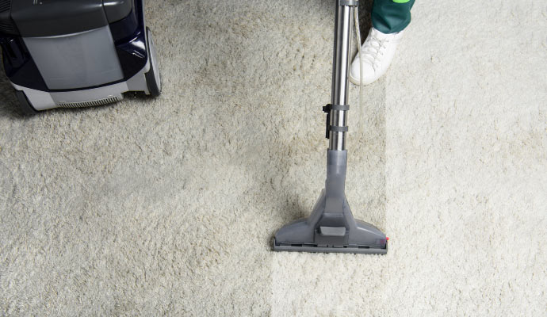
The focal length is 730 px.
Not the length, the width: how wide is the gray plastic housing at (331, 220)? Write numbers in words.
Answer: twenty-two centimetres
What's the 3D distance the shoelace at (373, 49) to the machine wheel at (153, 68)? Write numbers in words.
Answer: fifty-five centimetres
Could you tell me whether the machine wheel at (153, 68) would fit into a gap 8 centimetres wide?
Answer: yes
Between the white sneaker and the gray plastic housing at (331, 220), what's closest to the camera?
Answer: the gray plastic housing
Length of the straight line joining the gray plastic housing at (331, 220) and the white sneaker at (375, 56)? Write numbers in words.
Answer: fifty-one centimetres
